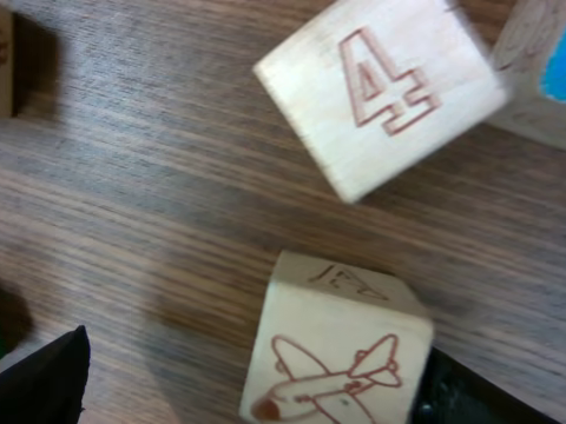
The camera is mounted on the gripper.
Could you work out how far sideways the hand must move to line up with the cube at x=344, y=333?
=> Probably 2.0 centimeters right.
